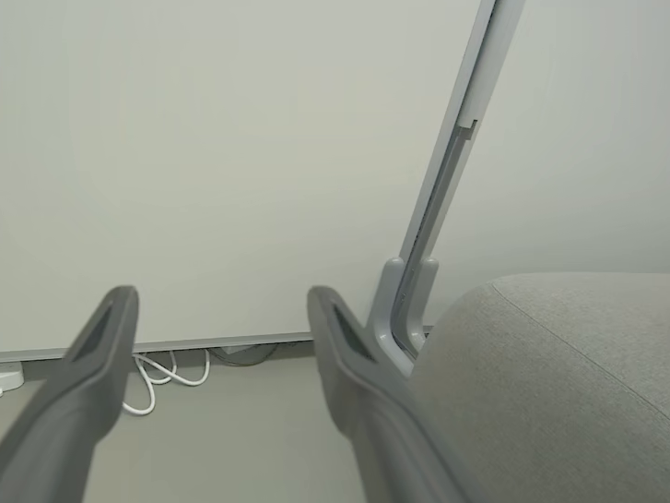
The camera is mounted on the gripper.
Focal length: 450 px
What distance separates point 494,323 from the camera? A rough figure will do.
59 cm
What distance separates point 436,115 from the camera? A rough figure will do.
78 cm
Need the closer of point 17,29 and point 362,34 to the camera.
point 17,29
What's the depth of point 124,134 in this frame? A rough figure will do.
56 cm
Does point 63,64 fall at a range of less than 80 cm from the camera?
yes
what depth is point 425,295 at
A rough figure will do.
95 cm
Tell me the distance between point 124,134 and point 494,323. A rough figure will do.
52 cm
